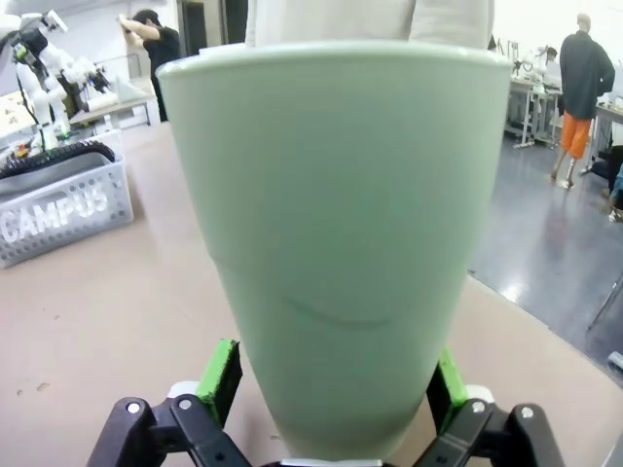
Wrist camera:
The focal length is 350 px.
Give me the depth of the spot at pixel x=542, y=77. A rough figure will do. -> Somewhere near 3.61 m.
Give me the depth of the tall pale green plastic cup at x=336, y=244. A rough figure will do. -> Somewhere near 0.06 m.
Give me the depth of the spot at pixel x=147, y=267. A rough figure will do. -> Somewhere near 0.30 m.
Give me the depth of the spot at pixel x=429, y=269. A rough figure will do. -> Somewhere near 0.07 m.
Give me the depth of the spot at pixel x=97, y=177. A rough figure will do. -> Somewhere near 0.33 m.
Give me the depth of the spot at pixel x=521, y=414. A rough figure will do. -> Somewhere near 0.08 m.
